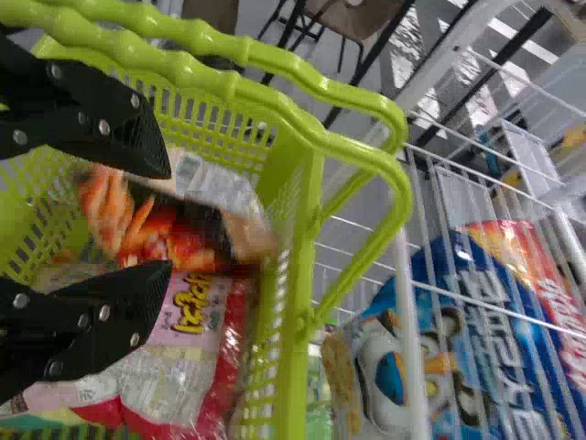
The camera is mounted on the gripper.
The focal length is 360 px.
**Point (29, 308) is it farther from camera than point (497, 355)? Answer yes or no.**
no

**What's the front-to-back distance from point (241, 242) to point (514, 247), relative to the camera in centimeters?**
8 centimeters

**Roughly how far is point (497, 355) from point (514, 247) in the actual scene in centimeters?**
12 centimeters

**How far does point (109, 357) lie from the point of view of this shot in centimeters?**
13 centimeters

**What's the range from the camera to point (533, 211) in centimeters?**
47 centimeters

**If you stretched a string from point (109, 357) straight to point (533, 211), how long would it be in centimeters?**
51 centimeters

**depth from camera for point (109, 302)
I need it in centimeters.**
13 centimeters

